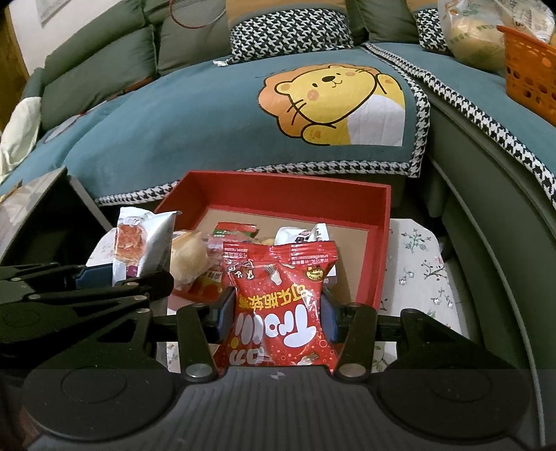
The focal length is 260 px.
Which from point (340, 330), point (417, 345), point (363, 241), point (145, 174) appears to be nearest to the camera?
point (417, 345)

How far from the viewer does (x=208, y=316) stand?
10.1 cm

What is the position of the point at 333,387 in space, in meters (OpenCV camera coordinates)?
(0.012, 0.034, 0.050)

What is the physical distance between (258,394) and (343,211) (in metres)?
0.29

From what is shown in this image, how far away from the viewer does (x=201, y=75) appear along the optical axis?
0.58m

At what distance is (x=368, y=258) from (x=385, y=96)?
0.24 meters

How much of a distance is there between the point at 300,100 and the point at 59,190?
49.3cm

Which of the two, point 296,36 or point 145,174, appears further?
point 296,36

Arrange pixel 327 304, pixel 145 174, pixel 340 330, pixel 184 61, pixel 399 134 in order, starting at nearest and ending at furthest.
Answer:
pixel 340 330, pixel 327 304, pixel 399 134, pixel 145 174, pixel 184 61

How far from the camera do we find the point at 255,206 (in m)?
0.37

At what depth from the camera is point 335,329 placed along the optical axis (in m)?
0.10

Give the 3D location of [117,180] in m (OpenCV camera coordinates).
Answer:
(-0.319, -0.107, 0.438)

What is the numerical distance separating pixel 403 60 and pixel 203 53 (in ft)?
2.15

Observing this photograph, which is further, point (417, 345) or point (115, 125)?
point (115, 125)

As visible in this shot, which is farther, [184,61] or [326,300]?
[184,61]

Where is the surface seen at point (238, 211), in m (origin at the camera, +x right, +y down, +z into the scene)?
(-0.058, -0.035, 0.382)

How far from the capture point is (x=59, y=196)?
0.39 metres

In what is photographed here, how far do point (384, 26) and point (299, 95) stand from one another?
584 millimetres

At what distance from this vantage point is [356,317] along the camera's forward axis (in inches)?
3.39

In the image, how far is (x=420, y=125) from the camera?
33.6 cm

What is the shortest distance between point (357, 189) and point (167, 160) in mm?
318

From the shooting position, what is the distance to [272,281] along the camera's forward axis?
0.14m

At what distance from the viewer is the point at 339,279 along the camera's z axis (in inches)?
11.10
